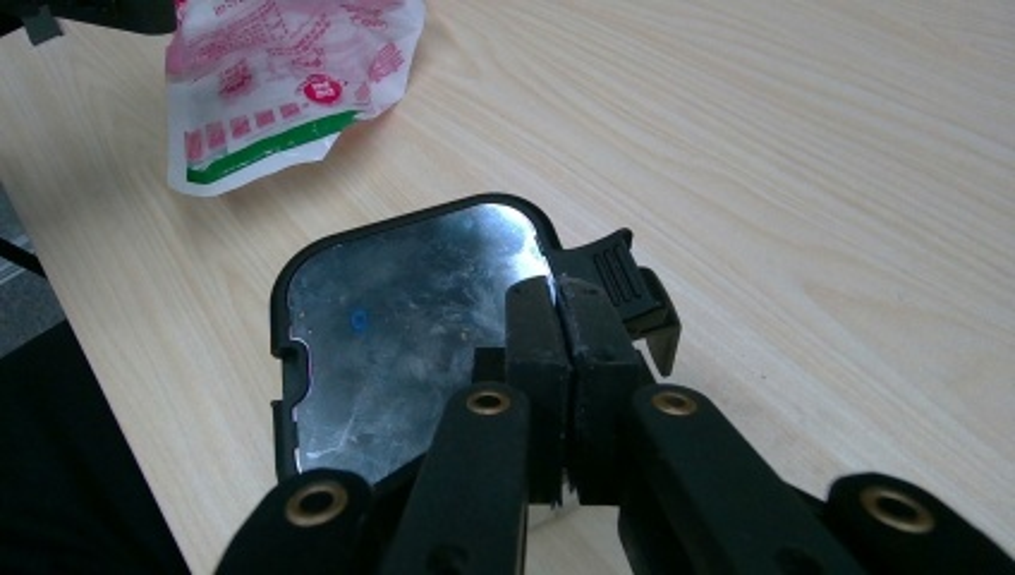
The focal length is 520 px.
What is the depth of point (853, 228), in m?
0.223
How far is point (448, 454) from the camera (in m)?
0.062
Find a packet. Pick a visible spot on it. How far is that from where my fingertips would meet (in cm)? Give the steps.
Where the fingertips would meet: at (547, 317), depth ≈ 11.2 cm
Packet: at (286, 68), depth ≈ 28.3 cm
Ahead = object depth - fingertip depth = 28.3 - 11.2 = 17.1 cm
Right of the fingertips ≈ -12.9 cm
Down from the fingertips ≈ -12.6 cm
Total distance = √(ahead² + right² + down²) = √(17.1² + (-12.9)² + (-12.6)²) = 24.9 cm
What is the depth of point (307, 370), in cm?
10.2
